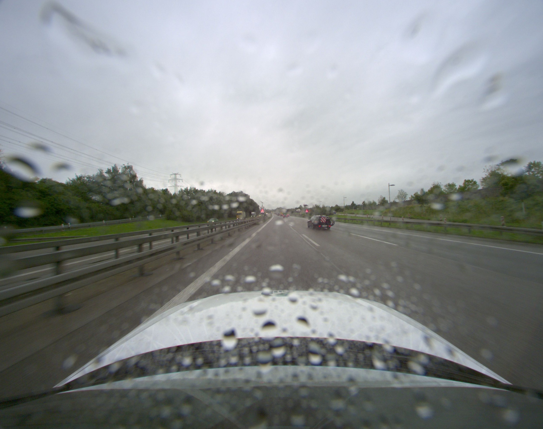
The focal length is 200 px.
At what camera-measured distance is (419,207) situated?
49504mm

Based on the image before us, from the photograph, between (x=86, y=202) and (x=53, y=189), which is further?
(x=86, y=202)

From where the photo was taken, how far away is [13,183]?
3622 centimetres

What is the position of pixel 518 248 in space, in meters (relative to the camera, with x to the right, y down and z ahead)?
(10.33, 1.47, 8.64)

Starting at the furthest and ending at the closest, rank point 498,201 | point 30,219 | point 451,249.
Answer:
point 30,219 > point 498,201 > point 451,249

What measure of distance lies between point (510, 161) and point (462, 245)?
158ft

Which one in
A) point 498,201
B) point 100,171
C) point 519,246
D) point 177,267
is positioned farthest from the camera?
point 100,171

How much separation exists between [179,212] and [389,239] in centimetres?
5887

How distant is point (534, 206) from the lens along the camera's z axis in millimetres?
24031

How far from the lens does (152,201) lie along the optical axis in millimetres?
75574

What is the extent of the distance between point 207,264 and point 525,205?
3543 centimetres

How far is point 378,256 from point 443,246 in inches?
170

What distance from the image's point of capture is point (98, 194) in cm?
5847

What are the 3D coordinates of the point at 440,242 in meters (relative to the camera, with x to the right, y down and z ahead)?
(8.59, 1.48, 10.55)

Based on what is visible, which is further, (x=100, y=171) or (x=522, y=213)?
(x=100, y=171)

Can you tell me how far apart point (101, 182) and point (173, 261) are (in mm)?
69966

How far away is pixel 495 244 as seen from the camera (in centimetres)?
955

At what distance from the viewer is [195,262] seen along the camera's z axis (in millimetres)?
6686

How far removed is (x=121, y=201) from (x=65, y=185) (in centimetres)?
1566

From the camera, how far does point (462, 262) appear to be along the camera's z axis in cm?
623

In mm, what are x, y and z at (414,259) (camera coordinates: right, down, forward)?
(4620, 1496, 6730)

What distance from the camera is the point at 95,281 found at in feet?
11.9
